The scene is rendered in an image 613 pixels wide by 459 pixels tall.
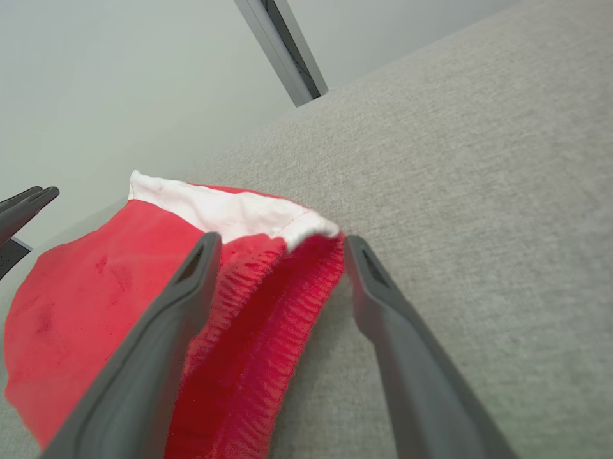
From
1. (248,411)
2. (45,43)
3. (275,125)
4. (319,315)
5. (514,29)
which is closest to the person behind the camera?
(248,411)

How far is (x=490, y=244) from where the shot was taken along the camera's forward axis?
0.380 feet

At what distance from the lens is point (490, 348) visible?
0.315ft

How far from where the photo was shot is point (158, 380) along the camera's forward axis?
6.1 centimetres

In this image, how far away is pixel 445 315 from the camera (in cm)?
10.7

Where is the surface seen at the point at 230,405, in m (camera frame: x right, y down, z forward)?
(-0.026, 0.060, 0.104)

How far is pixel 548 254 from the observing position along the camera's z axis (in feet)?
0.345

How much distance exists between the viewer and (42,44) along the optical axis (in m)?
0.514

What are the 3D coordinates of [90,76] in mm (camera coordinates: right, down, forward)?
(-411, -293, 554)

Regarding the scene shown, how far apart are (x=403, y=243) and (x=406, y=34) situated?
0.509 metres

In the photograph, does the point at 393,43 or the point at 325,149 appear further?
the point at 393,43

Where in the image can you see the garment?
(262, 306)

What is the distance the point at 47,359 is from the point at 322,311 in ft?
0.605

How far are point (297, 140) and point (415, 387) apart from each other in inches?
8.29

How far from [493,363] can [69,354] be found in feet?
0.716

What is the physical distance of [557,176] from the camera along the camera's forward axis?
121 millimetres

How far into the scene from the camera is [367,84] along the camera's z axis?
26.7cm

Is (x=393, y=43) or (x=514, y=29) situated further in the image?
(x=393, y=43)
